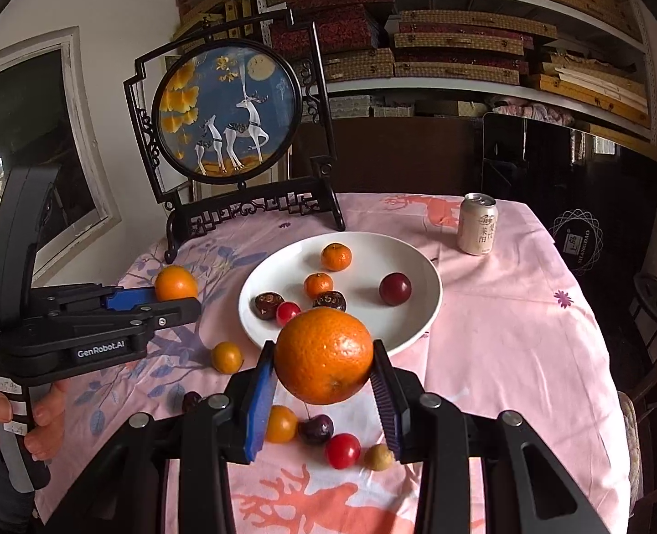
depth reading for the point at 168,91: 40.9 cm
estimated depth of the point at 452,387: 23.9 cm
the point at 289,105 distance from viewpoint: 47.5 cm
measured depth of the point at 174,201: 53.9 cm
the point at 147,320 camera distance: 13.7 cm
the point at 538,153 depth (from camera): 77.5 cm
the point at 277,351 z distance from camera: 10.5 cm
